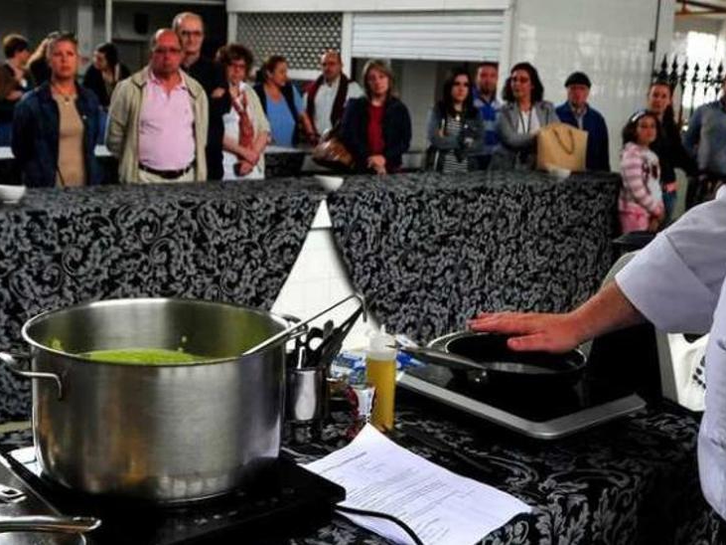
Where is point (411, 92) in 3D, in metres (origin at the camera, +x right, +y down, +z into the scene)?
(0.49, -1.81, 10.24)

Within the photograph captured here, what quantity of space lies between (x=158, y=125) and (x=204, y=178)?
0.34m

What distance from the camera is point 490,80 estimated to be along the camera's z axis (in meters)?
6.47

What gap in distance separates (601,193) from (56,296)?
2782 mm

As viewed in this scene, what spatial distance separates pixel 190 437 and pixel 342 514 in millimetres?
251

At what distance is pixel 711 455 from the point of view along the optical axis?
4.10 feet

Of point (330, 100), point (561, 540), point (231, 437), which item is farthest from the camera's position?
point (330, 100)

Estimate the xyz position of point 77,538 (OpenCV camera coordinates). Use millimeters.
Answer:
(-275, 256, 981)

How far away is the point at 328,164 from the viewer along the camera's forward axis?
5.50m

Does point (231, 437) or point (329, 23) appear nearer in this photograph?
point (231, 437)

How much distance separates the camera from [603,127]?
618cm

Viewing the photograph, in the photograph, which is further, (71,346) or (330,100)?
(330,100)

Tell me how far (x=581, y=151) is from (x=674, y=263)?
4.23 metres

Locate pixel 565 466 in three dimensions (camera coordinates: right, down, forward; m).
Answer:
(0.27, 0.26, 1.33)

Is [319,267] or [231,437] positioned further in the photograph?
[319,267]

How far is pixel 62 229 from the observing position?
2891mm

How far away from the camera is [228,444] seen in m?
1.02

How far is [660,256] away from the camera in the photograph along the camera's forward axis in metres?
1.45

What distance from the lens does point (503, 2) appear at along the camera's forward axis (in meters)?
7.80

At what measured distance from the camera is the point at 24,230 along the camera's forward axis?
9.26 ft

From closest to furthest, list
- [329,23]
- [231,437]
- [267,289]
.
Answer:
[231,437] < [267,289] < [329,23]

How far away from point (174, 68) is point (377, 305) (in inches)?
55.6

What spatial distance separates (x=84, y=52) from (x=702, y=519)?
9632 mm
